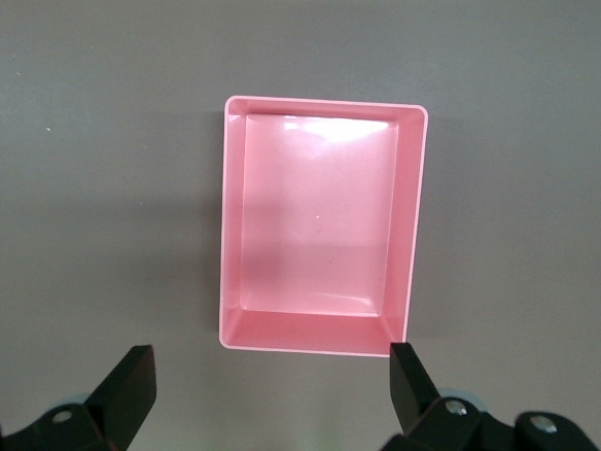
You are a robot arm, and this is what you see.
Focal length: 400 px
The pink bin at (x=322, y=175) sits 0.43 m from the gripper's fingertips.
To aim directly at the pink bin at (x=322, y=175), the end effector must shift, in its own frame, up.
